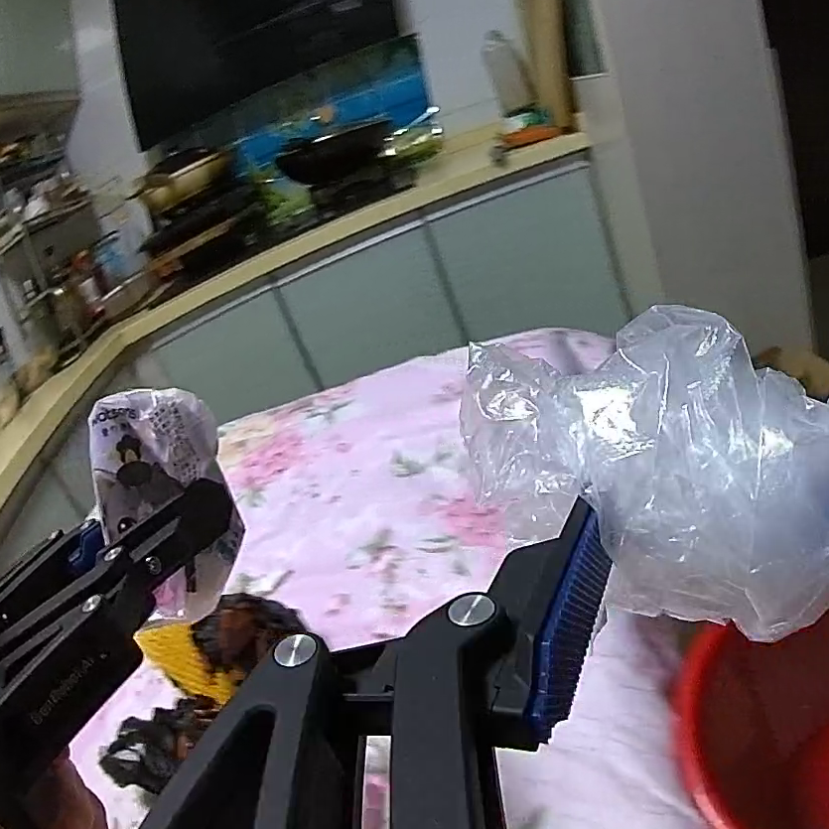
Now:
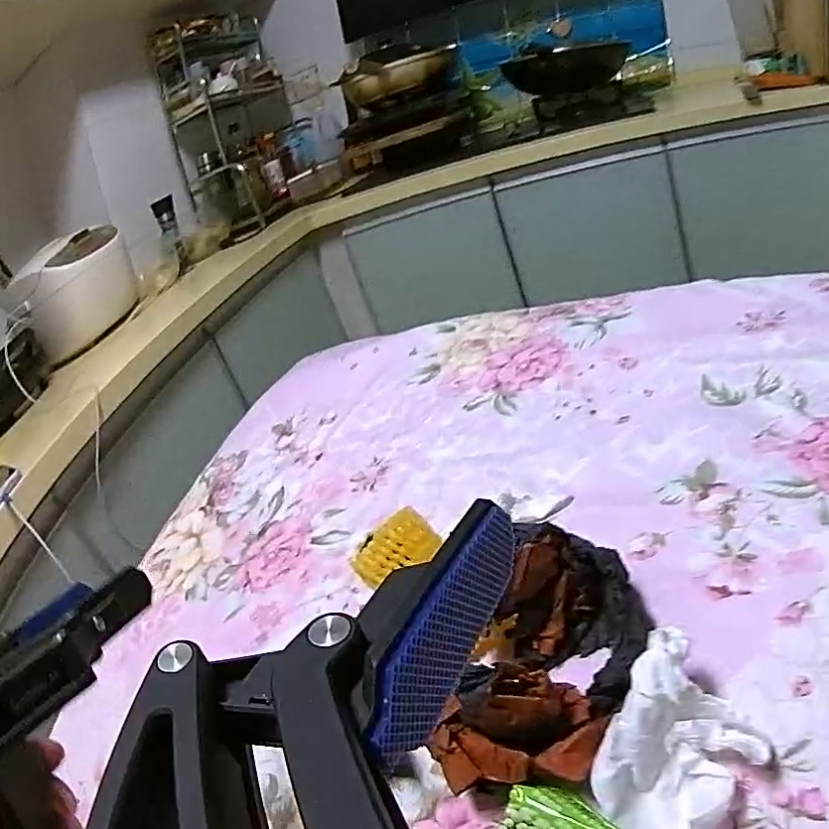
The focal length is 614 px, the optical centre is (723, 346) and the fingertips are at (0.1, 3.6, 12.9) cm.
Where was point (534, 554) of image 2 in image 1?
[233, 617]
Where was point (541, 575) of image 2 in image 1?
[243, 634]
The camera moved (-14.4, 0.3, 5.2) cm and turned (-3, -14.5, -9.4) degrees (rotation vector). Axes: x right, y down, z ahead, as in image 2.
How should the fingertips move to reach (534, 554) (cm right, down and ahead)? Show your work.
Match in image 1: (233, 617)
Lens distortion: too large to triangulate
Depth by eye ~ 25.8 cm
Right of the camera ~ -8.6 cm
Down from the camera ~ 9.4 cm
Offset = (right, down, depth) - fingertips = (-8.6, 9.4, 25.8) - (0.1, 3.6, 12.9) = (-8.7, 5.8, 12.9) cm
Between the fingers? no
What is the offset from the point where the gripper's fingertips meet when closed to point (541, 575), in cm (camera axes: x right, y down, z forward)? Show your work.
Match in image 1: (243, 634)
Lens distortion: too large to triangulate
Depth by eye ~ 26.0 cm
Right of the camera ~ -8.4 cm
Down from the camera ~ 10.5 cm
Offset = (right, down, depth) - fingertips = (-8.4, 10.5, 26.0) - (0.1, 3.6, 12.9) = (-8.5, 6.9, 13.1) cm
Between the fingers? no
